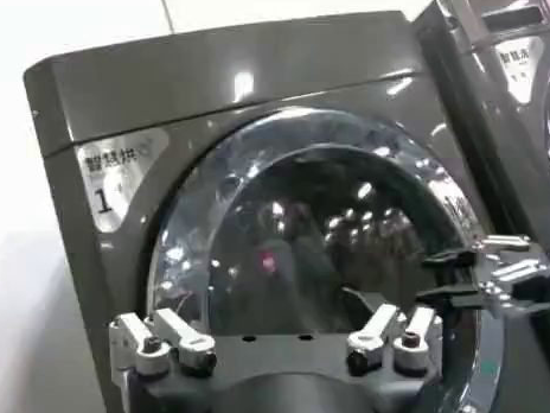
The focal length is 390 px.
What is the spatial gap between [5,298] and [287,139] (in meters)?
0.951

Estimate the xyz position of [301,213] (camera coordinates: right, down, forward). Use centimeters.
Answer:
(4.0, 1.0, 60.4)

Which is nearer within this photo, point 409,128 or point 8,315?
point 409,128

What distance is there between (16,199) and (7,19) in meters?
0.585

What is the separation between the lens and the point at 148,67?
1.731ft

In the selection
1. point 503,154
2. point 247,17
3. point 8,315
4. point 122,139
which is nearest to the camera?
point 122,139

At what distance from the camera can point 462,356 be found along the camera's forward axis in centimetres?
58.2

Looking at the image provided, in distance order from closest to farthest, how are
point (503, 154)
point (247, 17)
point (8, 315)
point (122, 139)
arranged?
point (122, 139) < point (503, 154) < point (8, 315) < point (247, 17)

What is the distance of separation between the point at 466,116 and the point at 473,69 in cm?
8.5

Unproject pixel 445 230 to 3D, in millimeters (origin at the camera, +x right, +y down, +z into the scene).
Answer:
(255, 36, 603)

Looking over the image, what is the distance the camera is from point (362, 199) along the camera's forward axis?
2.031 feet

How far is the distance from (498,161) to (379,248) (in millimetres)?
278

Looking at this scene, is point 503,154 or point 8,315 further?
point 8,315

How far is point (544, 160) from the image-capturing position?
0.717 meters

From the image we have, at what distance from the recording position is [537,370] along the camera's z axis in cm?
67.7

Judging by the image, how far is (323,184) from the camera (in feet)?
1.970

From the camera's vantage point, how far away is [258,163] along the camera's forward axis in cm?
53.1

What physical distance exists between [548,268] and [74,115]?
1.898 feet

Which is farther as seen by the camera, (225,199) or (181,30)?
(181,30)

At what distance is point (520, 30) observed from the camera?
2.503ft

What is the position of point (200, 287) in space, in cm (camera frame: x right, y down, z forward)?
(-9.3, 10.1, 48.5)

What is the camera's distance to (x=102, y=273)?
0.468m

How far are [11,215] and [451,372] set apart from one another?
44.68 inches
